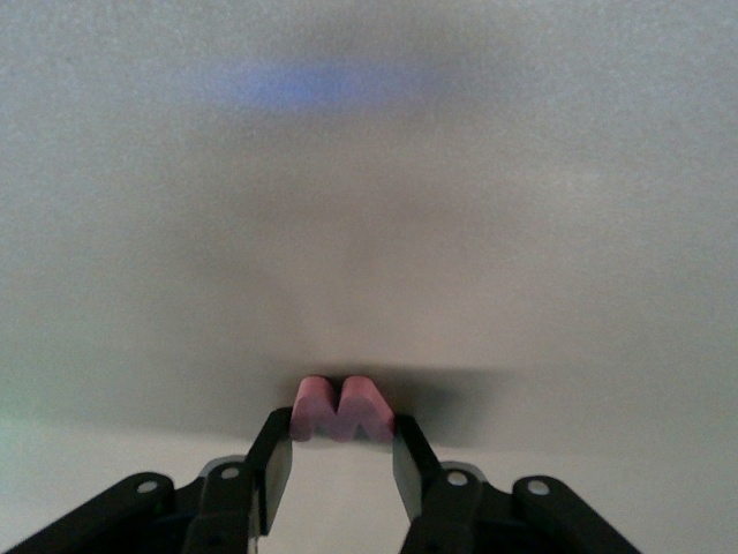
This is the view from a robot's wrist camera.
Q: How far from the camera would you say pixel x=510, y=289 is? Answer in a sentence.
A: Pixel x=510, y=289 sits about 12cm away.
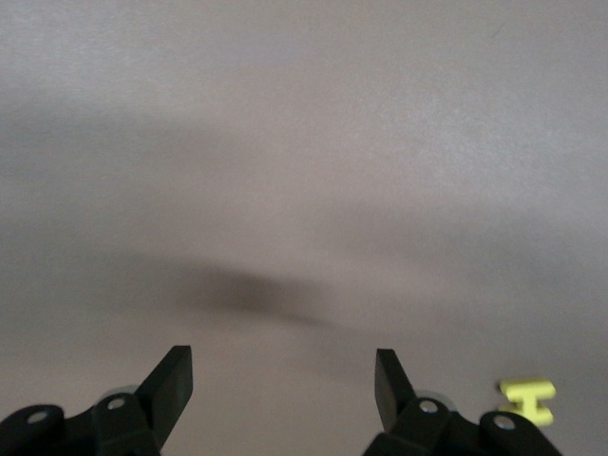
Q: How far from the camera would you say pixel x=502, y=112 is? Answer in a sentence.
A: Pixel x=502, y=112 sits about 20cm away.
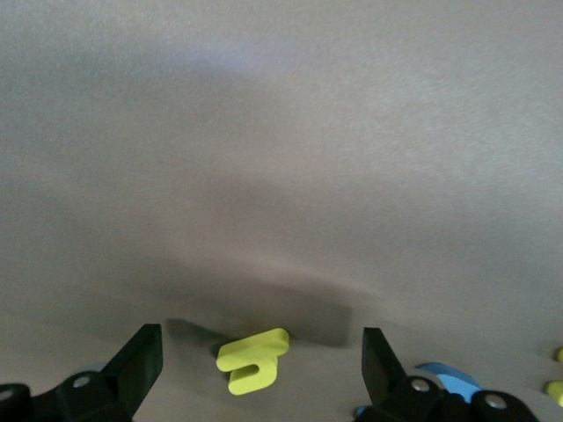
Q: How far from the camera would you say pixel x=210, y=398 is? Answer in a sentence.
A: Pixel x=210, y=398 sits about 17cm away.
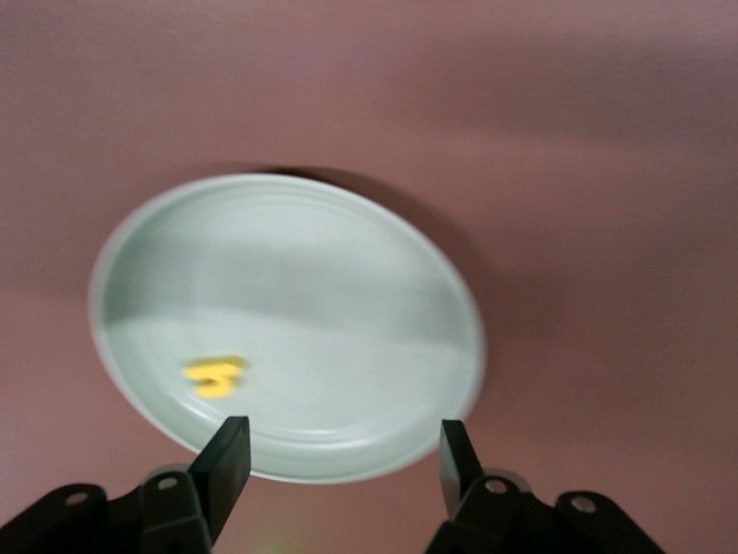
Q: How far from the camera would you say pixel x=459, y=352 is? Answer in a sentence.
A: Pixel x=459, y=352 sits about 23cm away.
